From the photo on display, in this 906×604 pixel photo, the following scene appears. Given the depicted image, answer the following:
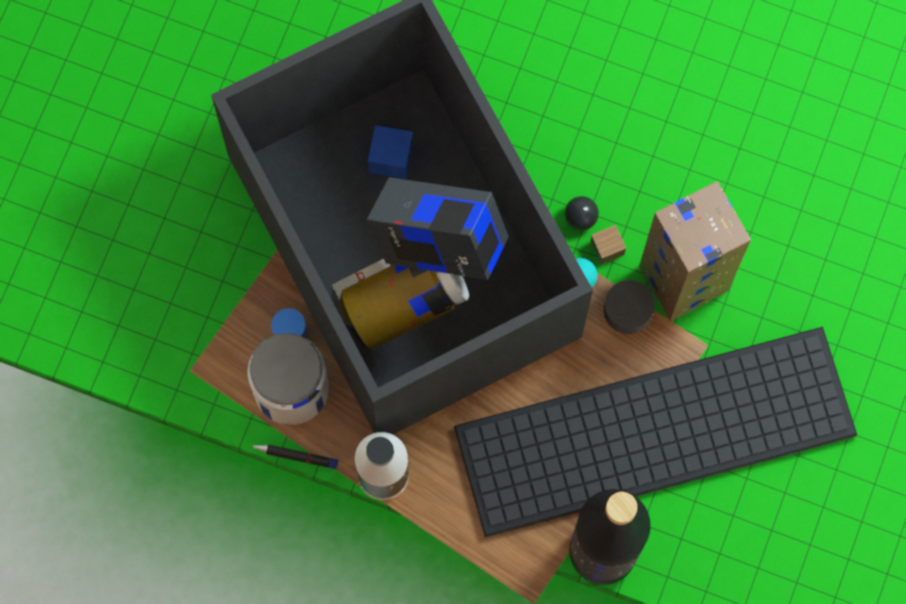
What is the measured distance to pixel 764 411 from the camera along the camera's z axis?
9.131ft

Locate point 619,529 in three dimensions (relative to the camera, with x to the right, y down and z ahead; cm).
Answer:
(16.9, 23.1, 251.3)

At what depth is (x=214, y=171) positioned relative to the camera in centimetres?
286.7

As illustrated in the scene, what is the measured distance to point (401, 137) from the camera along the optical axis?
9.281 ft

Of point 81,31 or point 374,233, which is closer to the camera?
point 374,233

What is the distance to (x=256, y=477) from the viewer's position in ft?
11.31

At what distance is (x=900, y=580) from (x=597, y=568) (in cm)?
36.2

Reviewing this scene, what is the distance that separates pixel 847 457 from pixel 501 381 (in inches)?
15.64

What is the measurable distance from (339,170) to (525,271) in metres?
0.24

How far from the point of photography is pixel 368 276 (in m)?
2.68

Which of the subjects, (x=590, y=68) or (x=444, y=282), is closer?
(x=444, y=282)

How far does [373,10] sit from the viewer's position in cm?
291.6

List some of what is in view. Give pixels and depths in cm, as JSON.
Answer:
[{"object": "bottle", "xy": [609, 536], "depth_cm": 253.7}, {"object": "cap", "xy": [629, 307], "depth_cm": 279.9}]

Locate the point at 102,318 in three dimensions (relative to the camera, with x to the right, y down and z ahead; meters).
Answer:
(-0.399, 0.019, 2.825)

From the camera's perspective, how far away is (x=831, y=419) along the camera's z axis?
2.78 meters

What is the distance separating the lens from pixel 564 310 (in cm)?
263.5

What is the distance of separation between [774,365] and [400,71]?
1.788 ft
